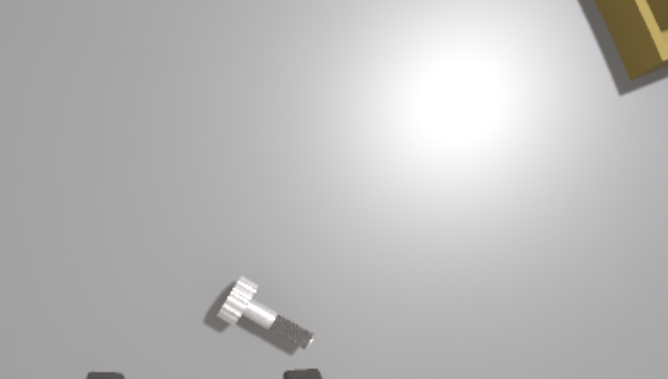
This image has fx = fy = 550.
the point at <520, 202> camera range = 15.7 centimeters
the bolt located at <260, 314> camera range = 13.3 centimeters
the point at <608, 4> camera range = 16.7 centimeters
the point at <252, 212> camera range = 14.5 centimeters
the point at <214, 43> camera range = 15.0 centimeters
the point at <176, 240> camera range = 14.0 centimeters
